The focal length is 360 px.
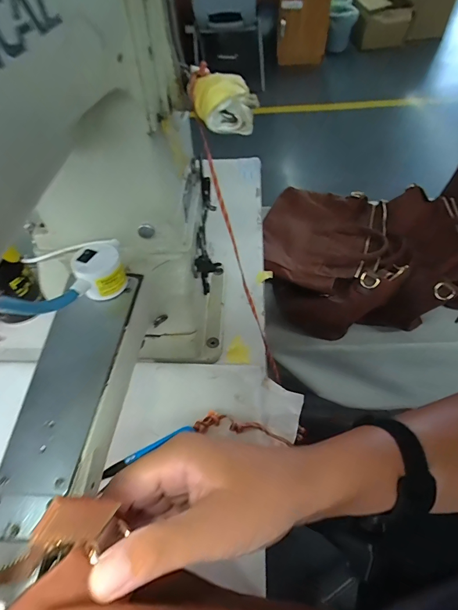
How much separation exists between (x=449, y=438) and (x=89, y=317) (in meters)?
0.297

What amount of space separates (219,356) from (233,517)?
247mm

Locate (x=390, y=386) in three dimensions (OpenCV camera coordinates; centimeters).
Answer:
(35.3, 17.7, 78.5)

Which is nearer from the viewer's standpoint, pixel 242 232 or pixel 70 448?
pixel 70 448

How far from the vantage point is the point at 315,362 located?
711 millimetres

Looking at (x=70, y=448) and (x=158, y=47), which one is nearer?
(x=70, y=448)

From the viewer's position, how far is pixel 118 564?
0.557 ft

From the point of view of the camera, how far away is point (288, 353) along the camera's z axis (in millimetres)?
690

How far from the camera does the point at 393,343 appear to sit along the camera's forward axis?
26.85 inches

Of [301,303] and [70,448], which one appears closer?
[70,448]

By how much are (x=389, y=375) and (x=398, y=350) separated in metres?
0.085

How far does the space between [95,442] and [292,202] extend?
70.8 cm

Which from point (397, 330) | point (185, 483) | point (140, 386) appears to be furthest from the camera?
point (397, 330)

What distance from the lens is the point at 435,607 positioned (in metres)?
0.370

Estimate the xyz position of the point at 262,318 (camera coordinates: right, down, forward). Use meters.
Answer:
(0.044, 0.018, 0.477)

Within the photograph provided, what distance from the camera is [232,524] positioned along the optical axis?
0.191 meters

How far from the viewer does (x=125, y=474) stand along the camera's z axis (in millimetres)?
218

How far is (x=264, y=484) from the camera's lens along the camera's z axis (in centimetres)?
20.8

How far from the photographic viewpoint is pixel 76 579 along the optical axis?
0.179 m

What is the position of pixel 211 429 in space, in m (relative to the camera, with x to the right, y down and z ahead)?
(-0.017, 0.122, 0.354)

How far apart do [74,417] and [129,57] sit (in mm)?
221

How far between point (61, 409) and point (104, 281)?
0.097 m

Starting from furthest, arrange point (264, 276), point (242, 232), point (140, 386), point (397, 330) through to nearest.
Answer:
1. point (397, 330)
2. point (242, 232)
3. point (264, 276)
4. point (140, 386)
